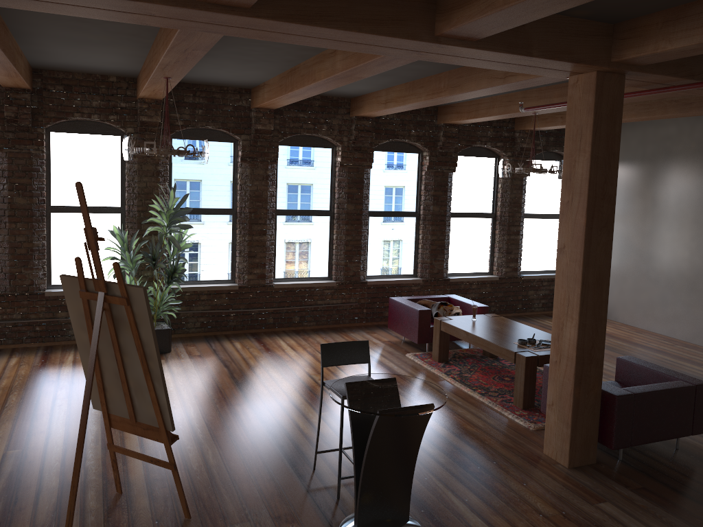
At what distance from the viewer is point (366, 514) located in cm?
373

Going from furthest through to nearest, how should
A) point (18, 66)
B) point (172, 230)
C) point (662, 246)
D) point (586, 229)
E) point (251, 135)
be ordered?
point (662, 246)
point (251, 135)
point (172, 230)
point (18, 66)
point (586, 229)

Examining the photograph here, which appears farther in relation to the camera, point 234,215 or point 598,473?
point 234,215

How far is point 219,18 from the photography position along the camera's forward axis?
11.2 ft

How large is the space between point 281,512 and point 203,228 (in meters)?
5.05

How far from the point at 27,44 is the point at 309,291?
478 centimetres

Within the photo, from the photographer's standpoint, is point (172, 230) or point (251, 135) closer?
point (172, 230)

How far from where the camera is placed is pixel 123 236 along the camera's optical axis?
7.38 m

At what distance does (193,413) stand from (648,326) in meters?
7.39

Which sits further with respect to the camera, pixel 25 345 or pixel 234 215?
pixel 234 215

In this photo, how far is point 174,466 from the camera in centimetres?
377

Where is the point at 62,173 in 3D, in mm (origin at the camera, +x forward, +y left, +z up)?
(7678, 3653, 785)

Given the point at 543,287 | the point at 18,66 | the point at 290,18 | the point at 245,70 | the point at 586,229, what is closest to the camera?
the point at 290,18

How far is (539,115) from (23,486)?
8195 millimetres

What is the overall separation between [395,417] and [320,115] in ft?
19.4

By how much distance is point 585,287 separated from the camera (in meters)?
4.67

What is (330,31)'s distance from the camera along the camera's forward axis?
362cm

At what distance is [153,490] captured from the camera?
4228 mm

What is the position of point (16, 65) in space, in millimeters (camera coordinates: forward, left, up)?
(5718, 3153, 1598)

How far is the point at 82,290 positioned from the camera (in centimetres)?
363

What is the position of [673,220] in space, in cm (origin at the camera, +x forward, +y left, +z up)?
(925, -489, 23)

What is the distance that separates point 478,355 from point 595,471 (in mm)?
3062

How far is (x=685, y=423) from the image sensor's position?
510 centimetres
